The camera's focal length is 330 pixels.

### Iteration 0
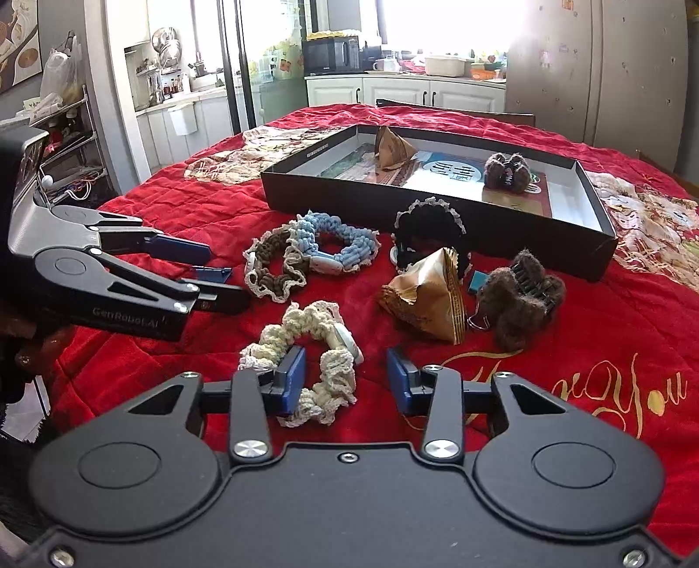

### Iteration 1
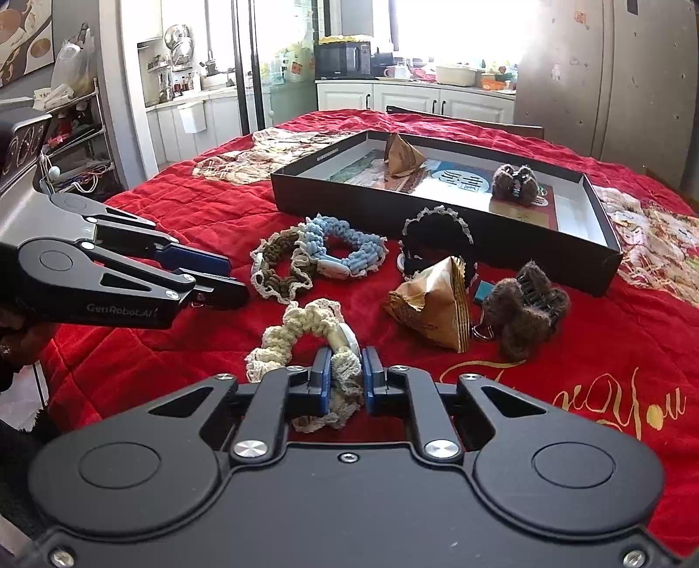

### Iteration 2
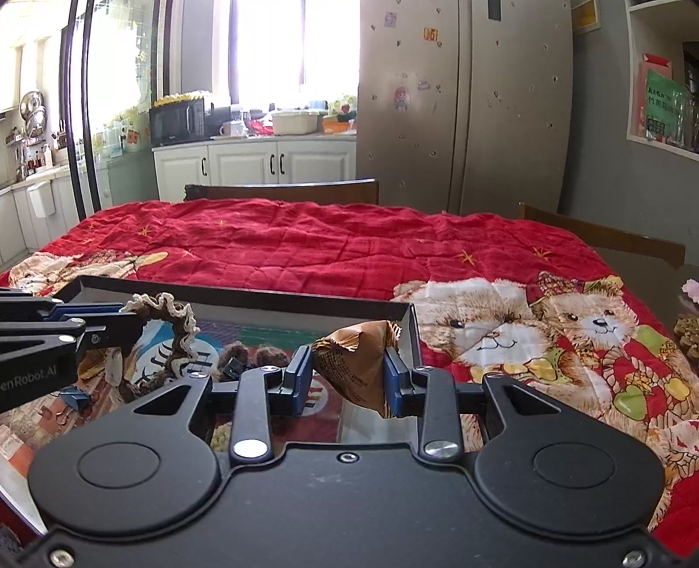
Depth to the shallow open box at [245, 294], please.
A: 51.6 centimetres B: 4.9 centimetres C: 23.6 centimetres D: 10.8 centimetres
C: 23.6 centimetres
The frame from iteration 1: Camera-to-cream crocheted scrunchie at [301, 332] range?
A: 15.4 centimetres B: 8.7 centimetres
A: 15.4 centimetres
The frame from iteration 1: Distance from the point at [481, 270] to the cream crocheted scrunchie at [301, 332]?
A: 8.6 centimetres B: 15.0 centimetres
B: 15.0 centimetres
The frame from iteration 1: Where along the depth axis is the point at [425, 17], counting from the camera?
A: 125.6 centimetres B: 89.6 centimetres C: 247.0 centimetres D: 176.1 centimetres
D: 176.1 centimetres
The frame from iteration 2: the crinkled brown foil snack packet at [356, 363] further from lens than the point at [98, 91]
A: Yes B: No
B: No
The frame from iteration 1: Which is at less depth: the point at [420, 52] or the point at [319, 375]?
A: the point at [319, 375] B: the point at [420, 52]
A: the point at [319, 375]
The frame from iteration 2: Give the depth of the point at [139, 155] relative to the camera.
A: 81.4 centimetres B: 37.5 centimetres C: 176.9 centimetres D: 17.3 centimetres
C: 176.9 centimetres
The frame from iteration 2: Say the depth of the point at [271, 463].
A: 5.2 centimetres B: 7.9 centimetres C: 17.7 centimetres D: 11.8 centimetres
A: 5.2 centimetres
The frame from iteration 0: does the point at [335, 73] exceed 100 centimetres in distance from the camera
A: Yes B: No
A: Yes
